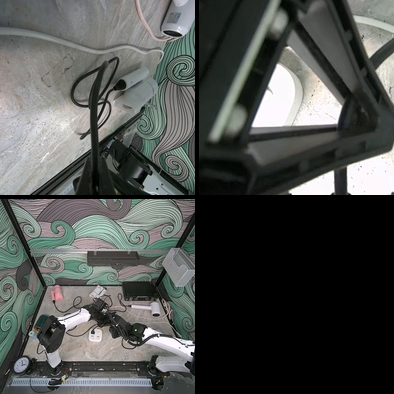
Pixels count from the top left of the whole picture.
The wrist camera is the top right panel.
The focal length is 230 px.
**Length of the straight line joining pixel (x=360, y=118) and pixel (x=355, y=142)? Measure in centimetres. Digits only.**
1.3

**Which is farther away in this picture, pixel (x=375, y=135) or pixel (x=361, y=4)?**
pixel (x=361, y=4)

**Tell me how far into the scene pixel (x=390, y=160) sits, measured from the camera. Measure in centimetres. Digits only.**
20.2

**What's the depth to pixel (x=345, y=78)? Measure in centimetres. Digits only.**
7.8

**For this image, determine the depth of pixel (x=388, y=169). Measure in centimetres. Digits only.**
20.2

